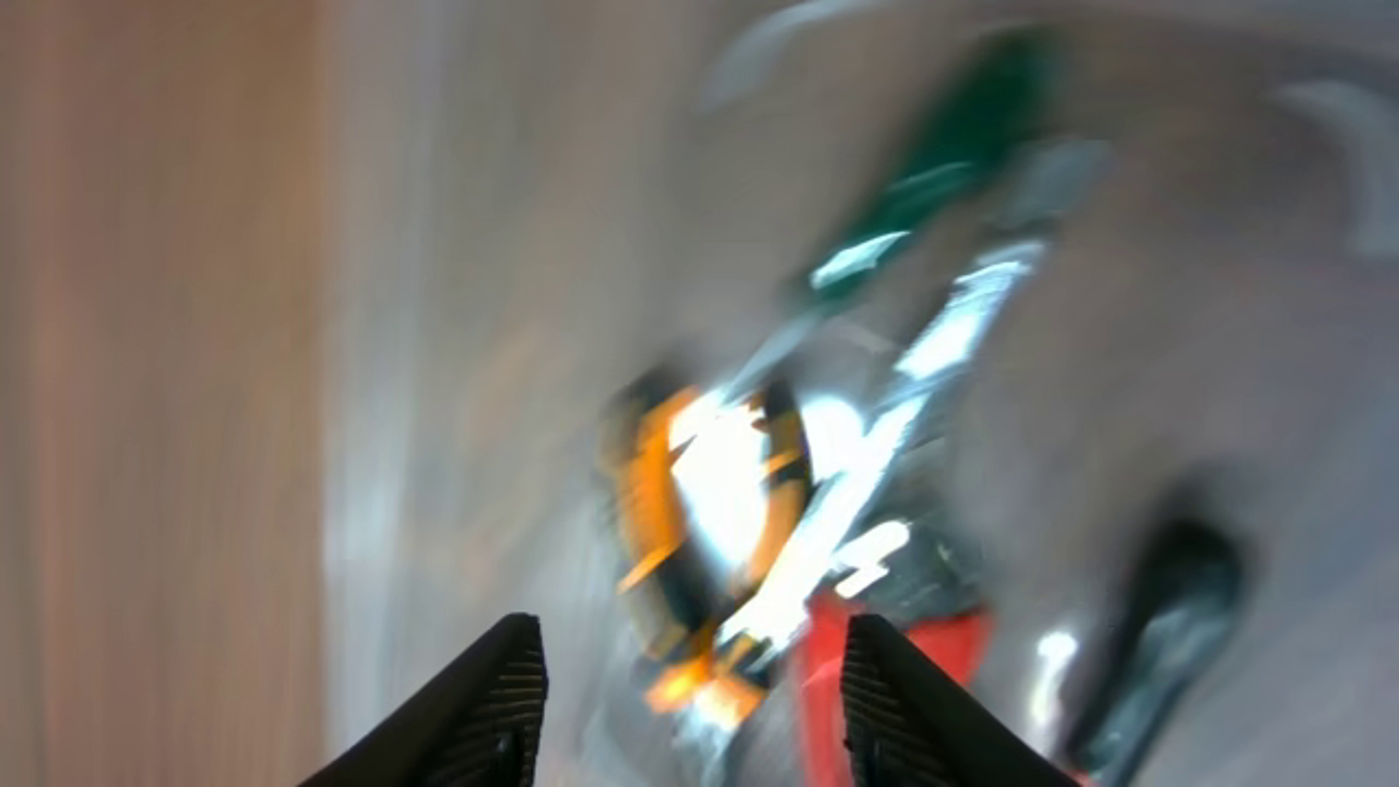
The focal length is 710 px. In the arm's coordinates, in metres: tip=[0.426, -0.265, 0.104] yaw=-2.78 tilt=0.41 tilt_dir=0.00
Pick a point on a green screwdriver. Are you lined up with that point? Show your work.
Green screwdriver: at (984, 121)
Going straight down, the gripper lands at: (851, 410)
Offset right in the image ≈ 0.025 m
Offset up in the image ≈ 0.072 m
Image right, in the arm's axes = (cos(yaw), sin(yaw)) = (cos(-2.78), sin(-2.78)) = (-0.935, -0.354)
Image up, in the arm's axes = (-sin(yaw), cos(yaw)) = (0.354, -0.935)
Move = offset right * image right + offset up * image up = 0.025 * (-0.935, -0.354) + 0.072 * (0.354, -0.935) = (0.002, -0.076) m
Target = tip + move = (0.426, -0.265) + (0.002, -0.076) = (0.428, -0.341) m
Length of the move = sqrt(0.002^2 + (-0.076)^2) = 0.076 m
Lined up (within 0.02 m)? 0.076 >= 0.02, so no
